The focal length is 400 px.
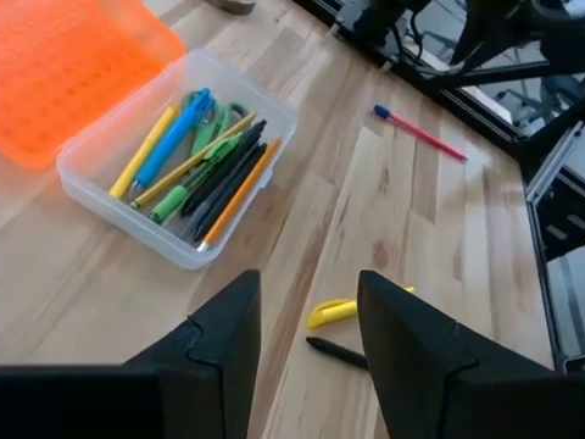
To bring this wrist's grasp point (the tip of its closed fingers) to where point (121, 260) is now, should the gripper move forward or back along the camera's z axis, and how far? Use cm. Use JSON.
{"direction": "forward", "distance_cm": 17.5}

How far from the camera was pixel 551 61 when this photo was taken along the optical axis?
353 mm

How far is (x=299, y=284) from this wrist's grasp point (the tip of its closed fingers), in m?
0.244

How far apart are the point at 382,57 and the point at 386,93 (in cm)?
7.6

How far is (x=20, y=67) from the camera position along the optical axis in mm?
320

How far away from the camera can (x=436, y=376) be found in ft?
0.214

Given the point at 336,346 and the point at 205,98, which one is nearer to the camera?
the point at 336,346

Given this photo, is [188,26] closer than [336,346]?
No

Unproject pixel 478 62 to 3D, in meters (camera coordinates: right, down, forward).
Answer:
(0.195, -0.165, 0.420)

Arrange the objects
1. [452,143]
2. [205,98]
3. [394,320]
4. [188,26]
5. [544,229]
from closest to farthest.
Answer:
[394,320] → [205,98] → [188,26] → [452,143] → [544,229]

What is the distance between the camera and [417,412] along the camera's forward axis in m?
0.072

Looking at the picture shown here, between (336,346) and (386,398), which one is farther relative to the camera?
(336,346)

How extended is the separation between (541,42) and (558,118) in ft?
1.319

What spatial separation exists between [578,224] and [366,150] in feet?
1.778

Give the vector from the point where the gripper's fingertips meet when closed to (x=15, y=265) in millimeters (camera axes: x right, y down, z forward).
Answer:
(-186, 10, 138)

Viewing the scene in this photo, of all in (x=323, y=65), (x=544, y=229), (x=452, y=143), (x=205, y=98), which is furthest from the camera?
(x=544, y=229)

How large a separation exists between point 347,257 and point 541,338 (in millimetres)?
279

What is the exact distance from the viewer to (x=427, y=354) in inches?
2.67

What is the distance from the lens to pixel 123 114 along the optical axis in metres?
0.325

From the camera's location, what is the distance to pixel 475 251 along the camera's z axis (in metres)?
0.514

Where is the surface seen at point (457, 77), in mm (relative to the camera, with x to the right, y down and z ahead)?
(280, -241, 679)

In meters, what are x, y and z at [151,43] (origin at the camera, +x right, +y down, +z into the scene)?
(-0.148, -0.184, 0.408)

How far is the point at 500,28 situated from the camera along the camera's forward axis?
37.9 centimetres

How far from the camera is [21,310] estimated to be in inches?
9.30

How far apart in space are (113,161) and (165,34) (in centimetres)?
16.5

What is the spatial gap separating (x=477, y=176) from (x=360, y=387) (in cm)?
44.2

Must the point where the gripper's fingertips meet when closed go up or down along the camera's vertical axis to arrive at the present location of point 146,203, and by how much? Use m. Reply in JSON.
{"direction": "up", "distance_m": 0.033}
